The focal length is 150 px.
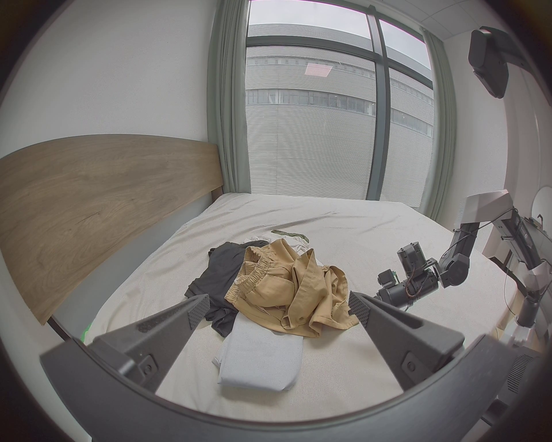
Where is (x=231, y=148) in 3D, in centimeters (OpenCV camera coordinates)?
(-39.8, -64.9, 122.9)

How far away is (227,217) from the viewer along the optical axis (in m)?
0.871

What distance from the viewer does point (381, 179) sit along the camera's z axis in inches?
53.55

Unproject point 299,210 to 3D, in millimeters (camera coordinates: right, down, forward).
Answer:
(164, -76, 1029)

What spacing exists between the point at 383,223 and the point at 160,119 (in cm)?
146.1

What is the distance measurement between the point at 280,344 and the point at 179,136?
1.139 m

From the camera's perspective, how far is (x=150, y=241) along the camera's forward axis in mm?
538

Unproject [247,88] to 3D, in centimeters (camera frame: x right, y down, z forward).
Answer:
(-28.0, -130.8, 116.2)

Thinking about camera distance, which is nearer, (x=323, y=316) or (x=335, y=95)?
(x=323, y=316)

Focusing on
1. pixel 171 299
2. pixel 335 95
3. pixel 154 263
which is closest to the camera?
pixel 171 299

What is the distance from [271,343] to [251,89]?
181.3cm

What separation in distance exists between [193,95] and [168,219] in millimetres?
955

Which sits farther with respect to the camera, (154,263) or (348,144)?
(348,144)

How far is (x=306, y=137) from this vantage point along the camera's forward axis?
4.454 feet

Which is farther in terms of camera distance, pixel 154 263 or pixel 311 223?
pixel 311 223

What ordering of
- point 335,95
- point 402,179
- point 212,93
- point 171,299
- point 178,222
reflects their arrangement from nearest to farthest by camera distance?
point 171,299 < point 178,222 < point 212,93 < point 335,95 < point 402,179

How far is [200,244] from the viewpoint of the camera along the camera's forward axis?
592 mm

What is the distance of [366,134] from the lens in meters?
1.316

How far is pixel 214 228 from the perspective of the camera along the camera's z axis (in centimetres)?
72.6

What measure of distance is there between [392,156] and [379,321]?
1.905 m

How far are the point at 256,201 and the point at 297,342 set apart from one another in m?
1.038

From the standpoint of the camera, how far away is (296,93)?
1181mm

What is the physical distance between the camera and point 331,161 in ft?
4.733
